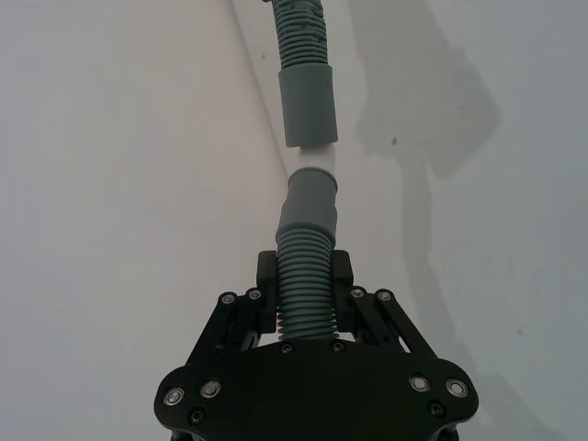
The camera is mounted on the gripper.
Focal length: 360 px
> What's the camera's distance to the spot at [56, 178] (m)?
0.377 metres.
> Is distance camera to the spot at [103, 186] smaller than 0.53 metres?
Yep
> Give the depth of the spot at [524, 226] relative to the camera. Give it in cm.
I'd estimate 16.8 centimetres.
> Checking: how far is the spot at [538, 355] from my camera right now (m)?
Depth: 0.159 metres.
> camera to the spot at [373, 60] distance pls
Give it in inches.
About 10.3 inches.
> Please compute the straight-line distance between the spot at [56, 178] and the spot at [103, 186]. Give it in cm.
The distance is about 4.6 centimetres.
